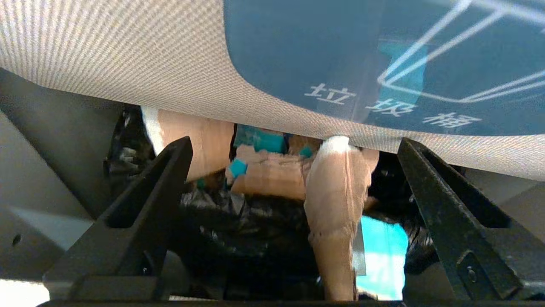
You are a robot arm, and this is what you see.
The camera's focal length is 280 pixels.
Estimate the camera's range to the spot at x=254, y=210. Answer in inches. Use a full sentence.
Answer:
From the viewpoint of this photo, the spot at x=254, y=210 is 8.6 inches away.
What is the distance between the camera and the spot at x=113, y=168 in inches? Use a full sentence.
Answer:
The picture puts the spot at x=113, y=168 at a depth of 8.9 inches.
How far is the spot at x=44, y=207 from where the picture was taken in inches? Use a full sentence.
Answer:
In camera coordinates, the spot at x=44, y=207 has a depth of 10.6 inches.
